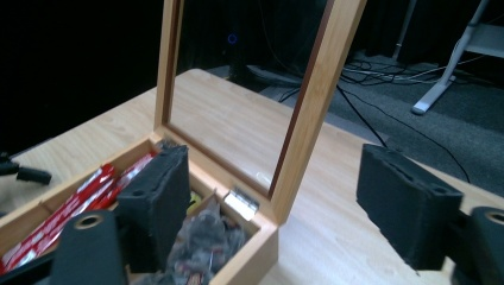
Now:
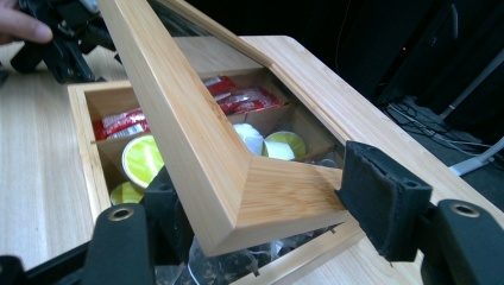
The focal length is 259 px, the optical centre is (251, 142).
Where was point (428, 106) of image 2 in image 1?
[378, 53]
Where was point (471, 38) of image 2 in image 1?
out of view
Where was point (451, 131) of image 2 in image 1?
[407, 67]
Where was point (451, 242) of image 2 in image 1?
on the gripper
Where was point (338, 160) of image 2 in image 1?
hidden
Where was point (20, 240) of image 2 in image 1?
out of view
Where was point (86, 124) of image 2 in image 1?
out of view
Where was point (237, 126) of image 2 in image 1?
hidden
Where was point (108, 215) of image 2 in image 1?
on the gripper
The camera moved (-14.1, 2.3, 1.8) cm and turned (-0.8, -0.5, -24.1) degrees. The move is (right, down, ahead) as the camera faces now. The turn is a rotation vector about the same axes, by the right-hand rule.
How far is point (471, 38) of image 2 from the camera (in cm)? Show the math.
Same point in image 1: out of view, so can't triangulate
Estimated depth: about 160.9 cm
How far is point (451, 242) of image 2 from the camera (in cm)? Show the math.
Same point in image 1: it moves with the camera, so can't triangulate
Estimated depth: about 5.4 cm
